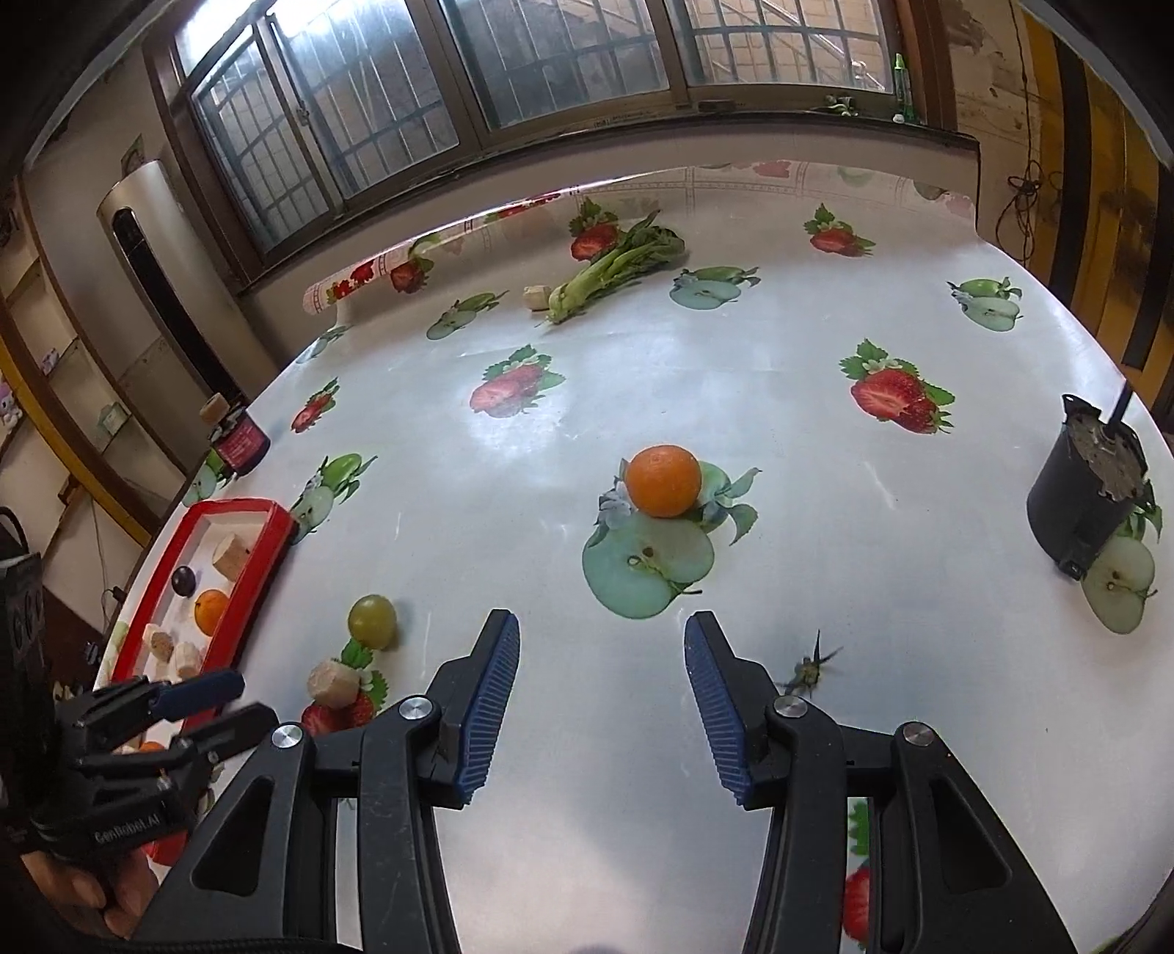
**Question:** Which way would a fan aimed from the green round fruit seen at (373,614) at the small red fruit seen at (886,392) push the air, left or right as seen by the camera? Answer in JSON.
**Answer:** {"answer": "right"}

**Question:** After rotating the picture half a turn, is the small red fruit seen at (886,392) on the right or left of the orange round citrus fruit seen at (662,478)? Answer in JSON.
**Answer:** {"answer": "left"}

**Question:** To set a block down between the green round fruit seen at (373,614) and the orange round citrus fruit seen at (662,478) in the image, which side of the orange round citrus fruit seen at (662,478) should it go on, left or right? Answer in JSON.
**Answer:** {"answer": "left"}

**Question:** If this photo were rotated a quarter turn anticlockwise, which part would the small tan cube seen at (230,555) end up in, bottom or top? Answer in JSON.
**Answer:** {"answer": "bottom"}

